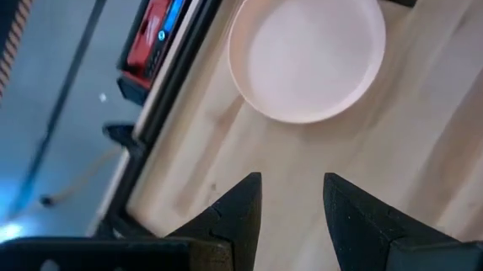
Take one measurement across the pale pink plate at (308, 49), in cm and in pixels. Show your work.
Physical size ≈ 18.6 cm
Opposite edges: (228, 53), (383, 53)
Apparent size = 383 - 228 = 155 px
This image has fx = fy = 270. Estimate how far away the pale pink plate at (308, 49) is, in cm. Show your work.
Depth = focal length · physical size / apparent size = 270 · 18.6 / 155 = 32.4 cm
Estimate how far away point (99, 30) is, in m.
1.535
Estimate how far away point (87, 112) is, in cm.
155.9
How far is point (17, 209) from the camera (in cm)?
174.1
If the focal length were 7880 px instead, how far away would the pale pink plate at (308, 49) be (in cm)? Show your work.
Depth = focal length · physical size / apparent size = 7880 · 18.6 / 155 = 945.6 cm
